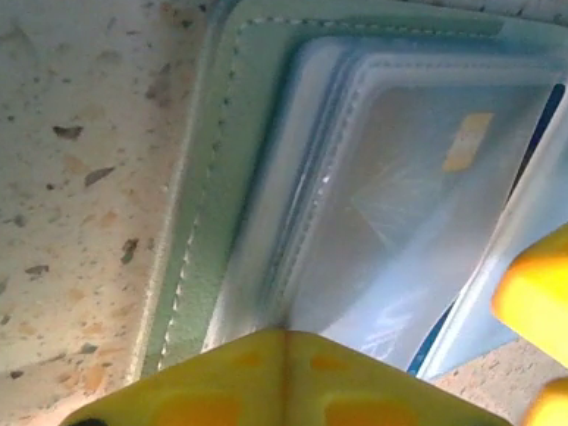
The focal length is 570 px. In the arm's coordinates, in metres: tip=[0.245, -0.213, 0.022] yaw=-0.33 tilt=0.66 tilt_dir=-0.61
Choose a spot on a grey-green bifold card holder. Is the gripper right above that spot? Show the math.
Grey-green bifold card holder: pixel (360, 190)
Going straight down, the gripper lands at: (241, 310)
Offset right in the picture ~ 0.016 m
Offset up in the picture ~ 0.027 m
Picture right, in the arm's axes = (cos(yaw), sin(yaw)) = (cos(-0.33), sin(-0.33)) = (0.946, -0.324)
Picture up, in the arm's axes = (-sin(yaw), cos(yaw)) = (0.324, 0.946)
Move = offset right * picture right + offset up * picture up = 0.016 * (0.946, -0.324) + 0.027 * (0.324, 0.946) = (0.024, 0.020) m
Goal = tip + move = (0.245, -0.213) + (0.024, 0.020) = (0.269, -0.193) m
Length of the move = sqrt(0.024**2 + 0.020**2) = 0.031 m
Lined up (within 0.02 m)? 0.031 >= 0.02, so no
